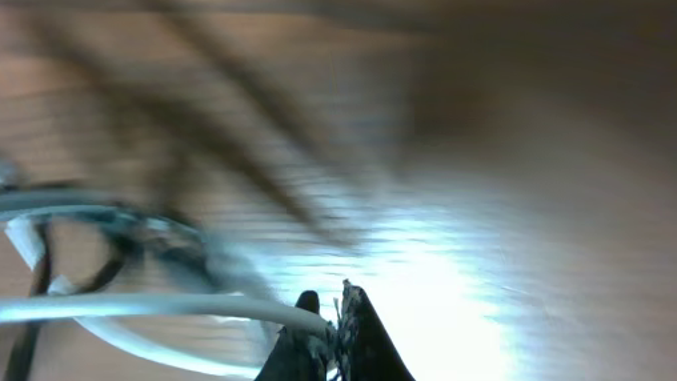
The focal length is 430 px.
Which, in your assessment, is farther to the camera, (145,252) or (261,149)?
(145,252)

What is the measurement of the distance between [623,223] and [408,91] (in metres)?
0.07

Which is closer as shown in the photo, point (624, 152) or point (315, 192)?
point (624, 152)

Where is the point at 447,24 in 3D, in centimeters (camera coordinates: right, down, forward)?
(2.9, -4.5, 11.7)

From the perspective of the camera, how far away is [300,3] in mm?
125

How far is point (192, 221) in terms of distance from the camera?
0.504 ft

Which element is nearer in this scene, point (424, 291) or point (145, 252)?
point (424, 291)

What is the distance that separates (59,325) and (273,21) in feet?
0.53

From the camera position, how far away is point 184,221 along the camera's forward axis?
0.15m

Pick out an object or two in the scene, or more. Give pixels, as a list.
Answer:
- white cable [104,307]

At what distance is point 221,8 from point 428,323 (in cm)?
11.9

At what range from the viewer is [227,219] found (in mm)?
150

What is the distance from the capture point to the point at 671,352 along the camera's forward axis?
12.5 cm

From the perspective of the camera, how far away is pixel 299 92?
13.2 cm

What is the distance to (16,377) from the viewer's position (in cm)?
20.3

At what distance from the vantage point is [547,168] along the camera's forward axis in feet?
0.40

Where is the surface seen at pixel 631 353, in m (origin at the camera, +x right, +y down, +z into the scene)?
(0.085, 0.047, 0.128)
